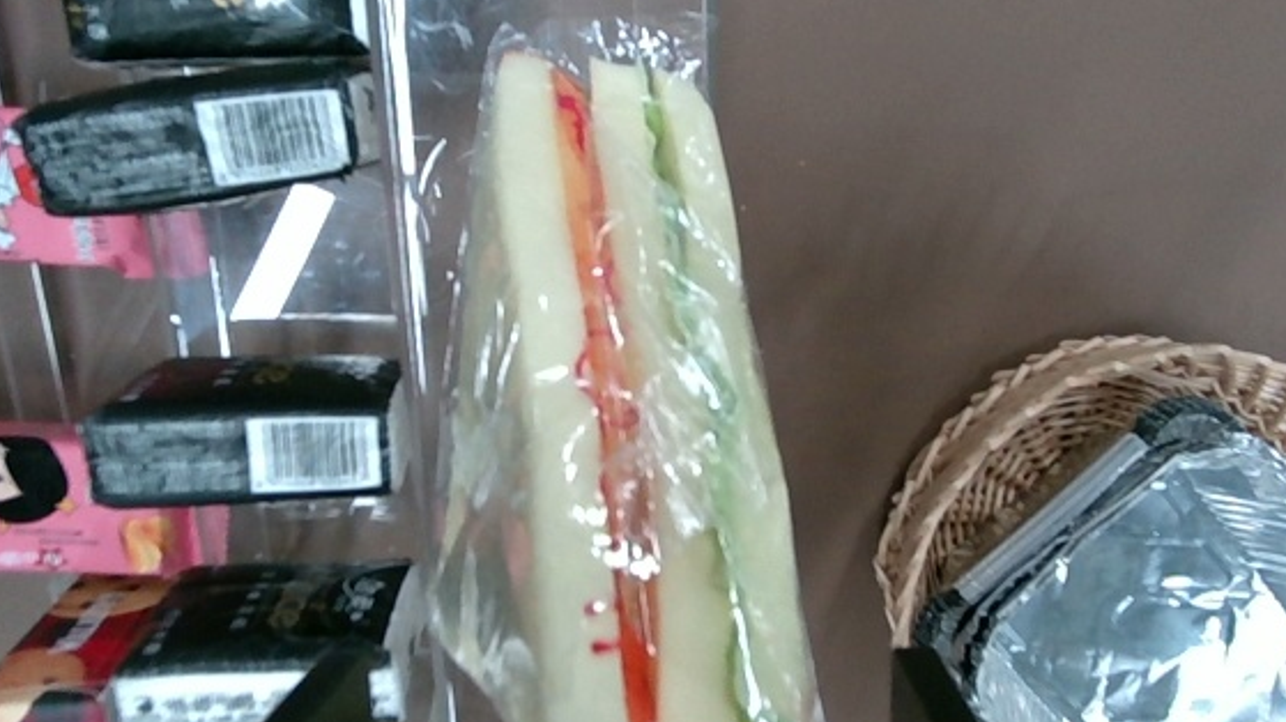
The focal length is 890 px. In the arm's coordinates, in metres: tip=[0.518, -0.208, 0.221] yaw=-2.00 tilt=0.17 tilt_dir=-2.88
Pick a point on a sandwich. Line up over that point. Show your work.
Sandwich: pixel (617, 461)
Going straight down, the gripper lands at: (640, 657)
Error right in the picture ≈ -0.002 m
Error up in the picture ≈ 0.036 m
Picture right, in the arm's axes = (cos(yaw), sin(yaw)) = (cos(-2.00), sin(-2.00)) = (-0.416, -0.909)
Picture up, in the arm's axes = (-sin(yaw), cos(yaw)) = (0.909, -0.416)
Move = error right * picture right + error up * picture up = -0.002 * (-0.416, -0.909) + 0.036 * (0.909, -0.416) = (0.034, -0.013) m
Goal = tip + move = (0.518, -0.208) + (0.034, -0.013) = (0.552, -0.221) m
Distance to move = sqrt(0.034^2 + (-0.013)^2) = 0.036 m
Lined up already (within 0.02 m)? 0.036 >= 0.02, so no
